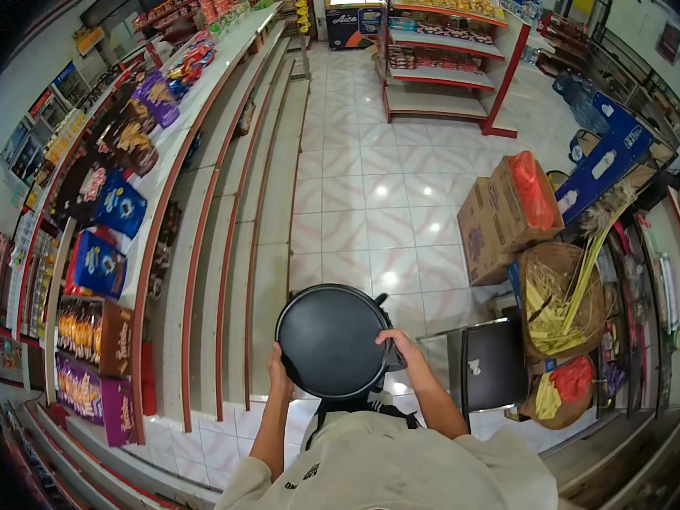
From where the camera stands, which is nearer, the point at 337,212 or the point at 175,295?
the point at 175,295

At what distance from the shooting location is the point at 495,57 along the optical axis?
1404 millimetres

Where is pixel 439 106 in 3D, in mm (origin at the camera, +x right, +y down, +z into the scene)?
(837, -1296, 1883)

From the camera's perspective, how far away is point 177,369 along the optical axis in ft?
1.944

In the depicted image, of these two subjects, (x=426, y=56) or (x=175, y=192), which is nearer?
(x=175, y=192)

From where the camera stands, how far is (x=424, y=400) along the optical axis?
1.554 ft

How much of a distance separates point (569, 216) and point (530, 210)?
24.1 cm

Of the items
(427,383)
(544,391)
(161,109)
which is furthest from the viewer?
(544,391)

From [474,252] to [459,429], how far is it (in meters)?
1.170

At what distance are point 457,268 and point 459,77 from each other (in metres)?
1.616

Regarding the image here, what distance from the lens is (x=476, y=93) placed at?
6.032 ft

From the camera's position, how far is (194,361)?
0.782m

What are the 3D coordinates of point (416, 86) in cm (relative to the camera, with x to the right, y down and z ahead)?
(61.8, -141.8, 179.7)

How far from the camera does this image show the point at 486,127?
182.9cm

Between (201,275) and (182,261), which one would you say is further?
(201,275)

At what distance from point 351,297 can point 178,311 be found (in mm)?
510

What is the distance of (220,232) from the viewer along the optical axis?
95.9 cm

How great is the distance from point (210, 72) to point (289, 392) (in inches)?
46.73

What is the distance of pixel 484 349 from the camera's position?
931 mm

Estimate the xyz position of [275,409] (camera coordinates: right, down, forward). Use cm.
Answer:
(-14.8, 34.0, 49.2)

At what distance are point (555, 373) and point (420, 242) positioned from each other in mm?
1115

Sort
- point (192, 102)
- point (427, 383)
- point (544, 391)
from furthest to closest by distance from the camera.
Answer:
point (544, 391) → point (192, 102) → point (427, 383)

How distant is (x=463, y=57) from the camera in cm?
153.4
